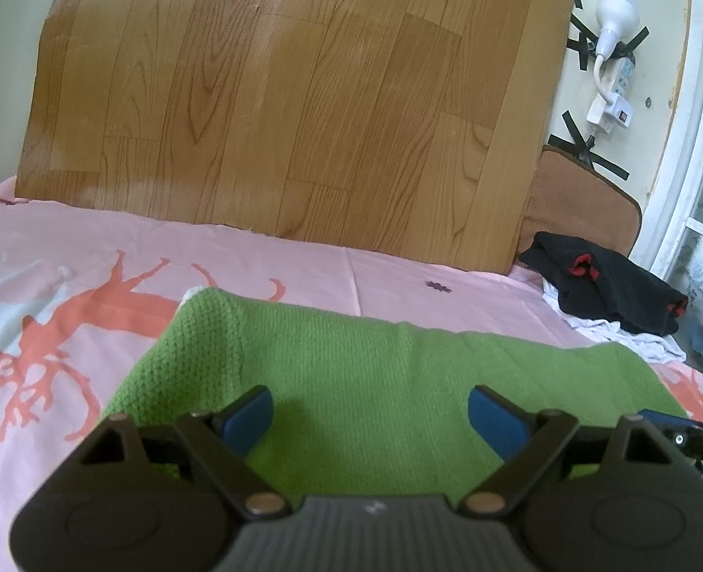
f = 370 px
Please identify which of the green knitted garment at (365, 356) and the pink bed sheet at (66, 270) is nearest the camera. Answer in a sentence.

In this photo, of the green knitted garment at (365, 356) and the pink bed sheet at (66, 270), the one closer to the camera is the green knitted garment.

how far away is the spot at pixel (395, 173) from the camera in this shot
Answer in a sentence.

The depth of the spot at pixel (395, 173) is 49.0 cm.

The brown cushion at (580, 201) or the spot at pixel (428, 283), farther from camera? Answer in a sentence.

Of the brown cushion at (580, 201) and the spot at pixel (428, 283), the one farther from the camera is the brown cushion at (580, 201).

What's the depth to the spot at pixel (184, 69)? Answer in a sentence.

The photo places the spot at pixel (184, 69) at a depth of 38.7 cm.

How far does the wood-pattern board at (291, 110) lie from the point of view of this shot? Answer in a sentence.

Seen from the camera, the wood-pattern board at (291, 110) lies at a depth of 43.7 cm.

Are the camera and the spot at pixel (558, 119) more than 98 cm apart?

no

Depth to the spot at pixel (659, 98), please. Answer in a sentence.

The depth of the spot at pixel (659, 98) is 50.8 cm.

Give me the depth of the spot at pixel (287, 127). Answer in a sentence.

The camera sees the spot at pixel (287, 127) at a depth of 44.5 cm.

